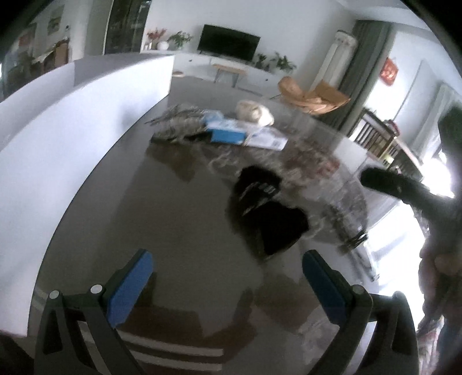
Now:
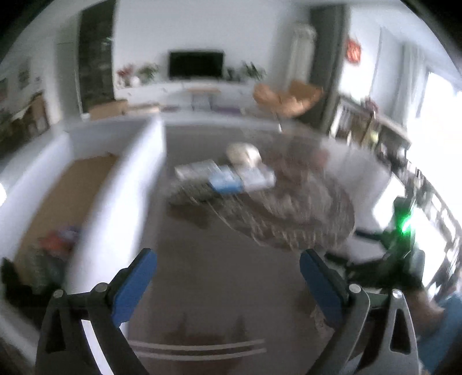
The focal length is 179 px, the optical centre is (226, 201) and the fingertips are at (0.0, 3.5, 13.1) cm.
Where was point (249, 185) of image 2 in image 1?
[252, 139]
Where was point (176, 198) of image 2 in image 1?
[160, 130]
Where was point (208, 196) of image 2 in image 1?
[198, 130]
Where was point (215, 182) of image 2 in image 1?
[212, 124]
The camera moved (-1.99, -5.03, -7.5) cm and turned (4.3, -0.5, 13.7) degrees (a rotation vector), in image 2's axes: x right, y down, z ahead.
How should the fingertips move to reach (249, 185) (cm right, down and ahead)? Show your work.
Match in image 1: (252, 139)
Lens distortion: too large to triangulate
Depth ≈ 35.3 cm
Right of the camera = (x - centre x) · depth / focal length = (249 - 226) · 35.3 / 179 = 4.5 cm
Down from the camera = (y - centre y) · depth / focal length = (185 - 201) · 35.3 / 179 = -3.2 cm
From the fingertips = (right, down, depth) - fingertips = (4.5, -3.2, 35.3) - (0.0, 3.5, 13.1) = (4.5, -6.7, 22.2) cm
Between the fingers? no
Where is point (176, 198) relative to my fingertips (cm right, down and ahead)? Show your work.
Match in image 1: (160, 130)
Lens distortion: too large to triangulate
Depth ≈ 32.3 cm
Right of the camera ≈ -9.4 cm
Down from the camera ≈ -0.5 cm
From the fingertips = (right, down, depth) - fingertips = (-9.4, -0.5, 32.3) - (0.0, 3.5, 13.1) = (-9.4, -4.0, 19.2) cm
Between the fingers? no
